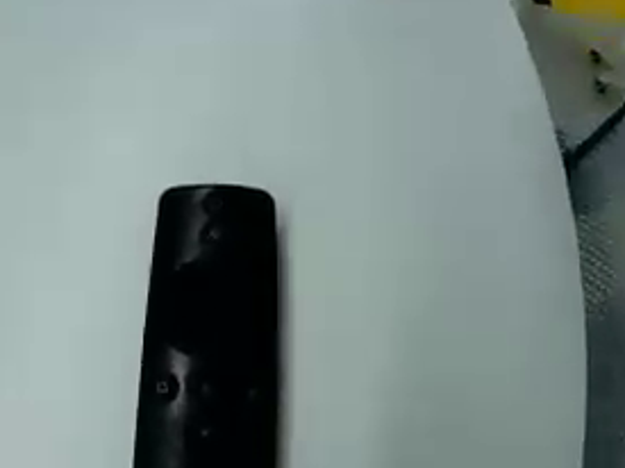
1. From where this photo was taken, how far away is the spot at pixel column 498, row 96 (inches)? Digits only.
9.3
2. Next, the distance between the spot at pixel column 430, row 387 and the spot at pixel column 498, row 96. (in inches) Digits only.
6.5
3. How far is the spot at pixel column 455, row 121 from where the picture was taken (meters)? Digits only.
0.216
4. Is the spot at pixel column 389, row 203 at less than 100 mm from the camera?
no
